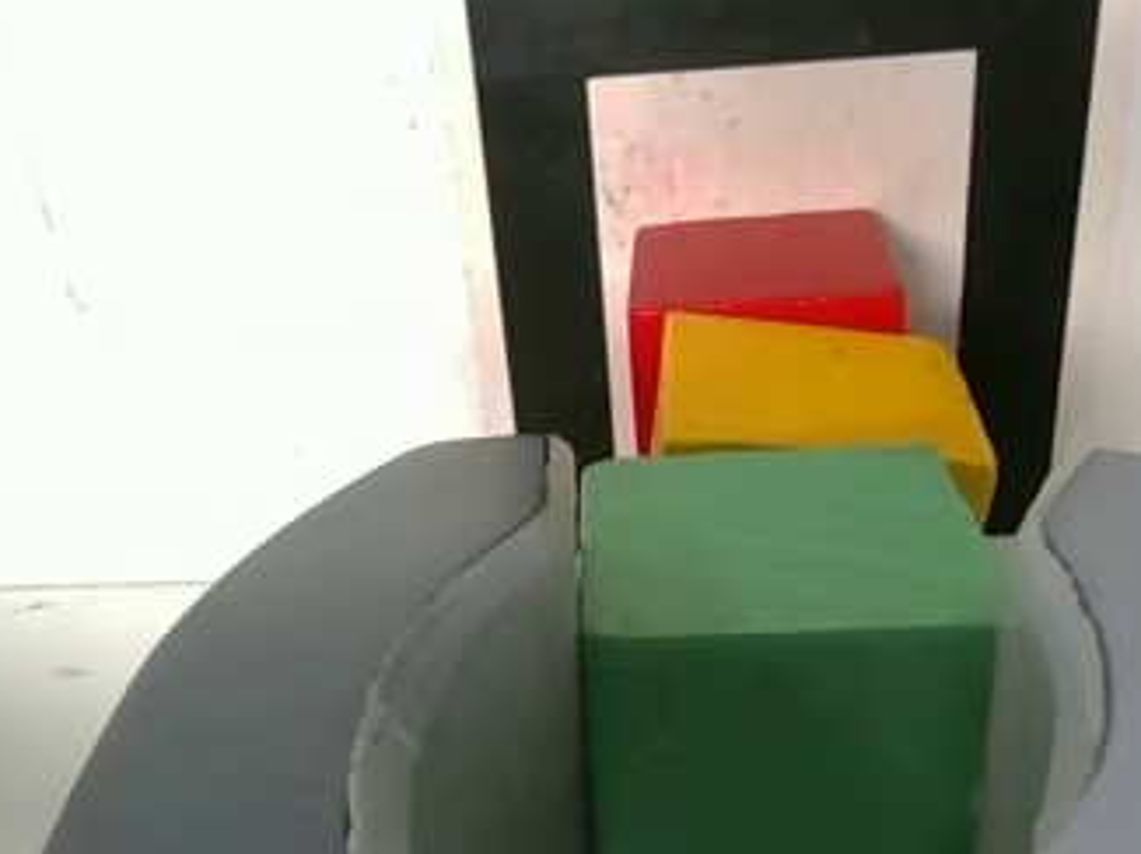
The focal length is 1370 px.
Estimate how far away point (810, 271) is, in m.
0.206
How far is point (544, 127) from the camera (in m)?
0.224
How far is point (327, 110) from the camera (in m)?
0.225
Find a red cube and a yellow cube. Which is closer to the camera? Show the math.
Red cube: pixel (820, 264), depth: about 20.8 cm
Yellow cube: pixel (740, 383), depth: about 18.1 cm
Compare the depths: 18.1 < 20.8
Answer: yellow cube
